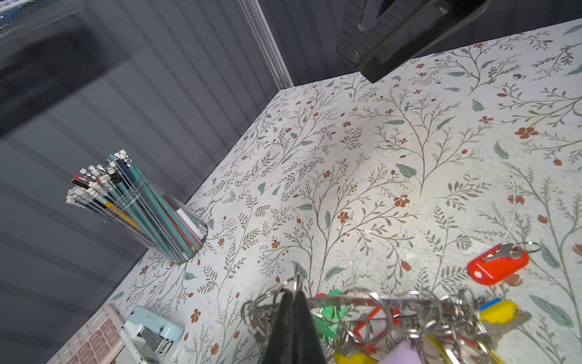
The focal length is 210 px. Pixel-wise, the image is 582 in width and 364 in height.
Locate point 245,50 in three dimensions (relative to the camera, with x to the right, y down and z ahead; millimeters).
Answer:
(-137, -371, 644)

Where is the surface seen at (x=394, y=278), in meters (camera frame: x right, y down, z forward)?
(0.107, 0.094, 0.216)

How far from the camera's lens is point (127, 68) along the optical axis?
0.432 meters

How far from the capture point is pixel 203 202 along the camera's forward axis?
0.477 m

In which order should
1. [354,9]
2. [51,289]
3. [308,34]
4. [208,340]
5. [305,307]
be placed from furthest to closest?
1. [308,34]
2. [51,289]
3. [208,340]
4. [354,9]
5. [305,307]

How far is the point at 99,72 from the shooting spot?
0.400 meters

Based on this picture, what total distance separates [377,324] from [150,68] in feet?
1.931

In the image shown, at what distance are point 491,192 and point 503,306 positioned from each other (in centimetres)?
11.4

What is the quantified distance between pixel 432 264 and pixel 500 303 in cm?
5.2

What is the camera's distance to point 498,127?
0.273 m

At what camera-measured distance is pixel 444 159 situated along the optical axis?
0.279 metres

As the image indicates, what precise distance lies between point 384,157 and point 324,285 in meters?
0.200

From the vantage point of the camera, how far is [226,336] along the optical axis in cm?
25.6

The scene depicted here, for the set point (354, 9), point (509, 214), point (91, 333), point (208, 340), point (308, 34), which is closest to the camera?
point (354, 9)

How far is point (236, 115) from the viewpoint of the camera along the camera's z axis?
2.095ft

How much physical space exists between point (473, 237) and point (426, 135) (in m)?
0.161

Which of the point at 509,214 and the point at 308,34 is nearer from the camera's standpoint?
the point at 509,214

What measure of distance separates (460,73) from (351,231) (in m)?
0.341

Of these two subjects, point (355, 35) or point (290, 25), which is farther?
point (290, 25)

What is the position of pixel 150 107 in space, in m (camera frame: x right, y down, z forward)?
(-0.310, -0.153, 0.468)

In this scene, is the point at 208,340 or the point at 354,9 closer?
the point at 354,9

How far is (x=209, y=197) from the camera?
479 millimetres

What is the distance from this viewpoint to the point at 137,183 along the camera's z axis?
0.303 meters
